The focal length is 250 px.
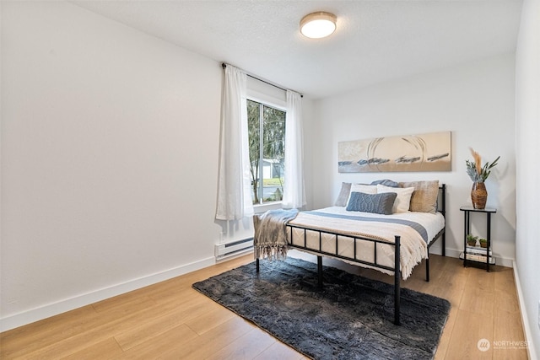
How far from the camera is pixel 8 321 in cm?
181

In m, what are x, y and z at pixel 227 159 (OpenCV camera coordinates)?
(-0.53, -0.25, 3.16)

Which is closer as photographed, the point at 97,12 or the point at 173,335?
the point at 173,335

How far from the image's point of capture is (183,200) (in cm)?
282

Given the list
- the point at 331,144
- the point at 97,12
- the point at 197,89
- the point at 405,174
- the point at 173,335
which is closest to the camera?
the point at 173,335

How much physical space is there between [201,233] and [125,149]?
122cm

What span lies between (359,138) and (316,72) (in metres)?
1.35

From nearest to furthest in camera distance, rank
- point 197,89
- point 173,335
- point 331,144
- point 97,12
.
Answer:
point 173,335
point 97,12
point 197,89
point 331,144

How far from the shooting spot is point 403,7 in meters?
2.10

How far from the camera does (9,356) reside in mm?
1562

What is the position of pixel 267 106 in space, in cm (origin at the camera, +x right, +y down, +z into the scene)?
(-5, -115, 397)

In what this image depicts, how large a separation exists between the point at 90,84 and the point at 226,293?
2.19m

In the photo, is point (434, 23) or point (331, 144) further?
point (331, 144)

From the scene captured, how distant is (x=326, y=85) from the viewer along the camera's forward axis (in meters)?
3.96

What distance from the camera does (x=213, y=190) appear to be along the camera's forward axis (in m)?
3.09

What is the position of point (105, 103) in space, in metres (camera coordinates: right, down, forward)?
(-1.47, -0.69, 2.26)

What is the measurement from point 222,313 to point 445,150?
332cm

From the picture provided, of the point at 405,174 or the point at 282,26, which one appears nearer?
the point at 282,26

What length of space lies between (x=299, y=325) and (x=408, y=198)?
2.22 m

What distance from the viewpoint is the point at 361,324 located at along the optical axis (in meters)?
1.81

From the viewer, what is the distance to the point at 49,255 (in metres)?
1.99

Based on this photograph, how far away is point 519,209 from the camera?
2379mm

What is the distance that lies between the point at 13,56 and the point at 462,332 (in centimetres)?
370
